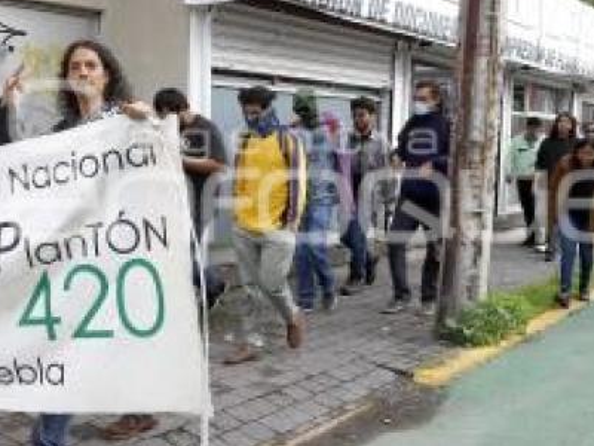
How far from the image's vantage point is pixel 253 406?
188 inches

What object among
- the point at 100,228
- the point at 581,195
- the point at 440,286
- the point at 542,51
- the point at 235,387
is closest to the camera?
the point at 100,228

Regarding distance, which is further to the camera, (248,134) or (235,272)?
(235,272)

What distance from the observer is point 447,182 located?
6.87 meters

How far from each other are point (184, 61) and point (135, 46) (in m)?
0.58

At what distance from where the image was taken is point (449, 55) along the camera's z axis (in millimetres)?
12315

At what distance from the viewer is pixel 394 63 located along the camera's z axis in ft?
35.4

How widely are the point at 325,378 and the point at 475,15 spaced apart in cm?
279

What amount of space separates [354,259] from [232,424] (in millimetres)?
3890

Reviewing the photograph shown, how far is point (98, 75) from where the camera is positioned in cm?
361

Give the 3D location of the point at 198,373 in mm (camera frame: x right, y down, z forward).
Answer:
(-394, 595, 3416)

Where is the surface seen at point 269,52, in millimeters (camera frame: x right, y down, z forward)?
(-268, -1662, 8323)

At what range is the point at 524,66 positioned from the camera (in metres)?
13.0

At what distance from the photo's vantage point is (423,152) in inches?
283

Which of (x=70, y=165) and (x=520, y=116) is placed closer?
(x=70, y=165)

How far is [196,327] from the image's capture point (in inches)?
134

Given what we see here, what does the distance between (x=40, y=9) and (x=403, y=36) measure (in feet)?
15.3

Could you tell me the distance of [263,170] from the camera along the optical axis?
556 cm

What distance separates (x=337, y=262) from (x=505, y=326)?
3.00 metres

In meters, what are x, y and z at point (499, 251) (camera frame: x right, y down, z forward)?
(2.50, 0.34, 11.31)

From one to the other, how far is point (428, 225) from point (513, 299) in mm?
860

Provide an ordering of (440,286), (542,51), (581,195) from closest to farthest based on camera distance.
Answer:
1. (440,286)
2. (581,195)
3. (542,51)
